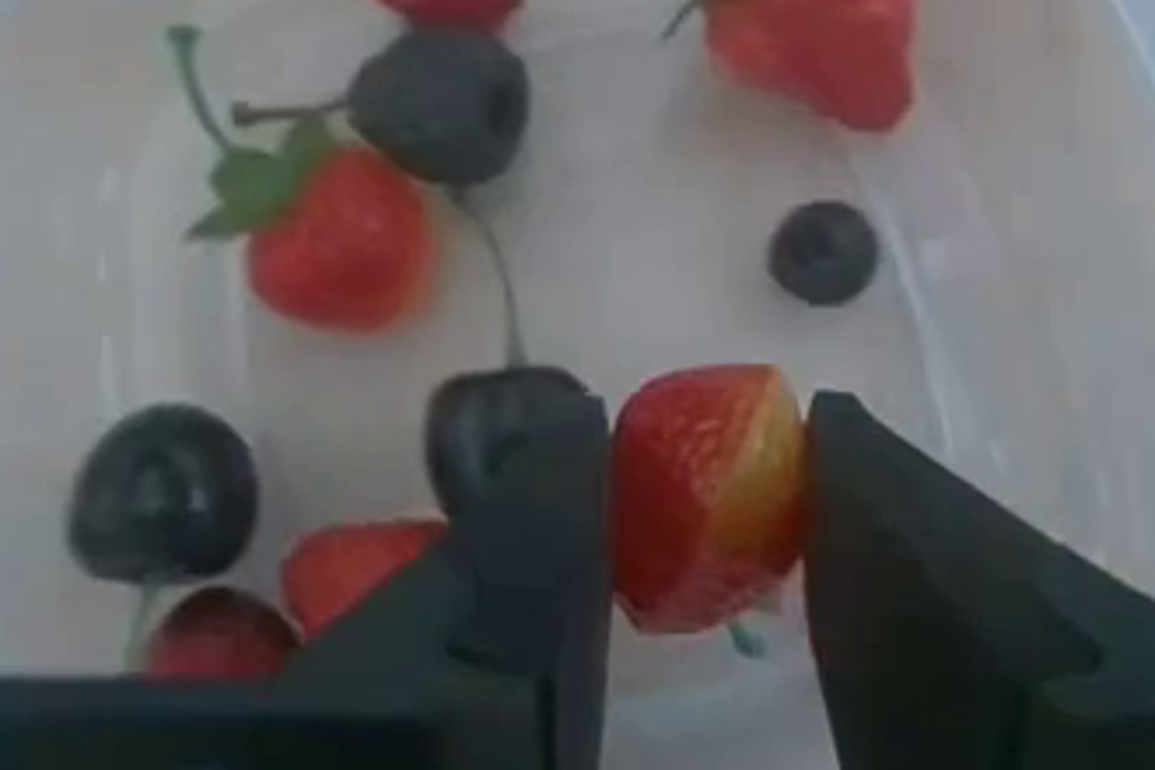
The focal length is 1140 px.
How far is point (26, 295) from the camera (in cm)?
18.0
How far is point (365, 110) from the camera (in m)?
0.157
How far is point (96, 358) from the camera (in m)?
0.177
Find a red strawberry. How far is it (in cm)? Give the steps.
Pixel: (705, 495)
Edges: (708, 365), (708, 628)
Size in pixels = 628 - 365 = 263 px
Actual size ≈ 2.3 cm
Distance from the camera = focal length × actual size / size in pixels = 1140 × 2.3 / 263 = 10.0 cm
